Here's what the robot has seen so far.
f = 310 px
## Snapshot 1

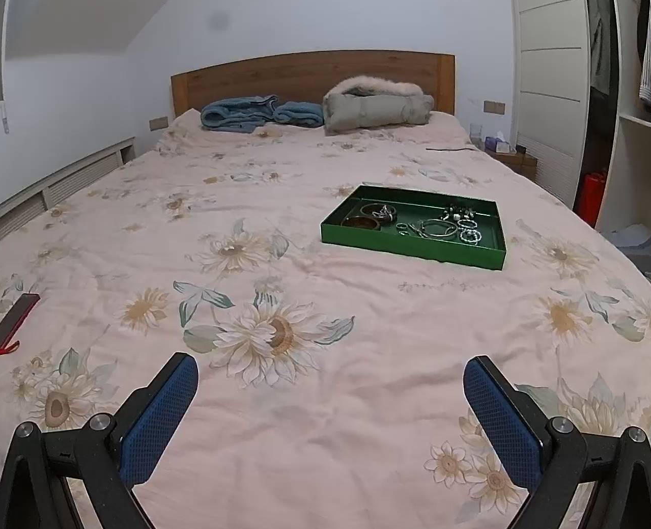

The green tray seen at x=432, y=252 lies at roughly 46 cm from the camera.
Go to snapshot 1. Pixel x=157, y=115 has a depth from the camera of 190 cm.
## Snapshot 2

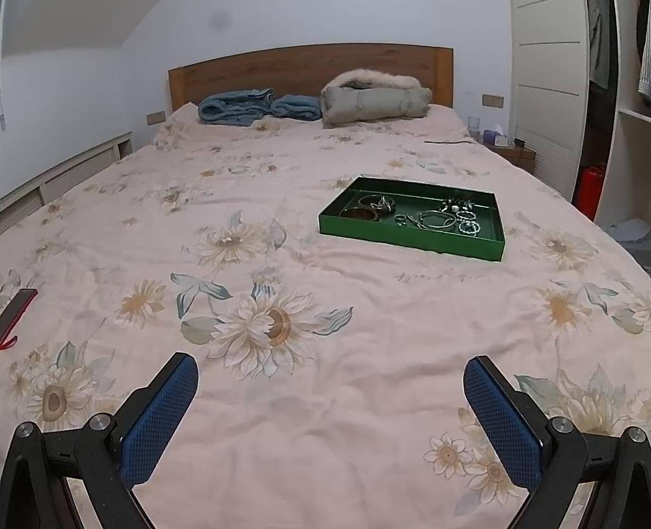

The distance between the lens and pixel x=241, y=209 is 63 cm.
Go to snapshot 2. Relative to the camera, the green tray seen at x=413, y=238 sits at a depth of 47 cm.
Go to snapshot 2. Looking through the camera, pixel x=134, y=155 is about 131 cm away.
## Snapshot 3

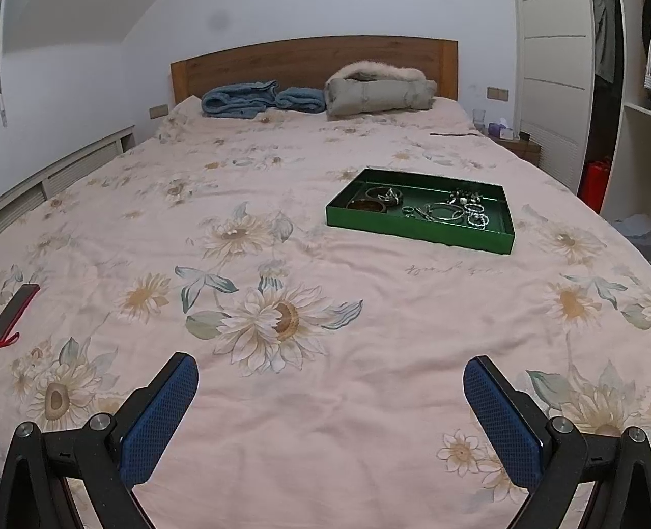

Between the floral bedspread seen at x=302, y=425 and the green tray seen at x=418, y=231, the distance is 33 cm.
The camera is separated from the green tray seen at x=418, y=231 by 46 cm.
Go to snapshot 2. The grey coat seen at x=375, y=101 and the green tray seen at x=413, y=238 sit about 115 cm from each other.
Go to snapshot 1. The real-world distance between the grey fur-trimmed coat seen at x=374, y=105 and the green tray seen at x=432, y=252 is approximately 118 cm.
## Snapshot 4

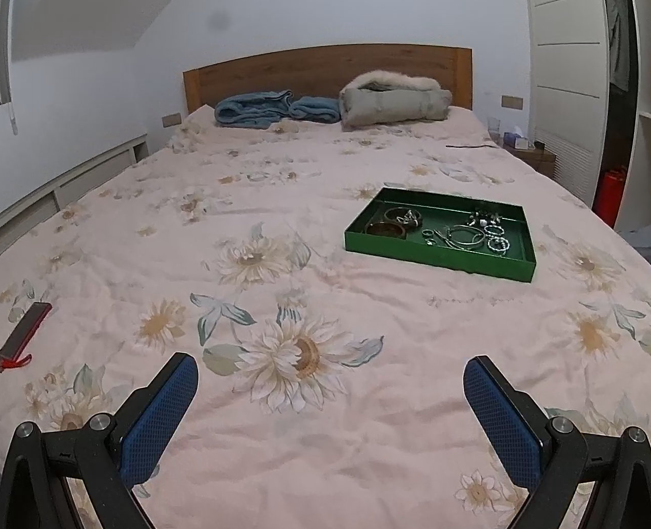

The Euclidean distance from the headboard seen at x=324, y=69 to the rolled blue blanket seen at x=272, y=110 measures 48 cm.
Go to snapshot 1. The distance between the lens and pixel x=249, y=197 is 74 cm.
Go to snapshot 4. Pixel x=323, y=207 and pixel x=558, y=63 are 181 cm apart.
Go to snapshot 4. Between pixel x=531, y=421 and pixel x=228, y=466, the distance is 25 cm.
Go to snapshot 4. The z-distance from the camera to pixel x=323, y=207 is 66 cm.
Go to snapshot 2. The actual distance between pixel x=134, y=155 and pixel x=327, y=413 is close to 160 cm.
